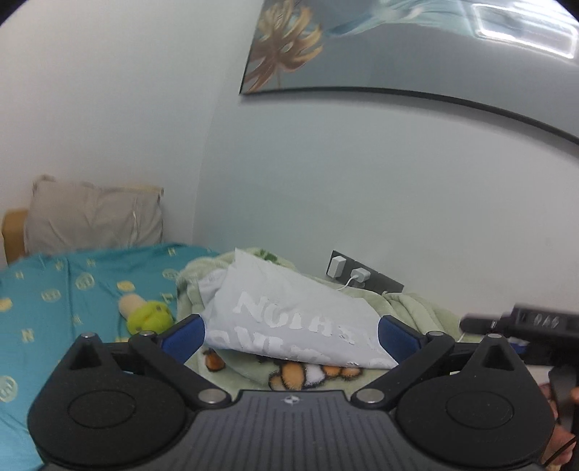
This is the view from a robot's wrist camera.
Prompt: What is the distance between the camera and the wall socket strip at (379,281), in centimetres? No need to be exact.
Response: 74 centimetres, roughly.

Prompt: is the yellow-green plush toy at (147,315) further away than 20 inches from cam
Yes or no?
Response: yes

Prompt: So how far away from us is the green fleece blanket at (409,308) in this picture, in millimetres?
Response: About 569 millimetres.

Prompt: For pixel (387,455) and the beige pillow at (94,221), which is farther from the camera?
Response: I'd go with the beige pillow at (94,221).

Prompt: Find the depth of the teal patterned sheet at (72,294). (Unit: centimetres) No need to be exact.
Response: It's roughly 68 centimetres from the lens.

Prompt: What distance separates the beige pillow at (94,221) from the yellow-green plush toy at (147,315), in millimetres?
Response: roughly 614 millimetres

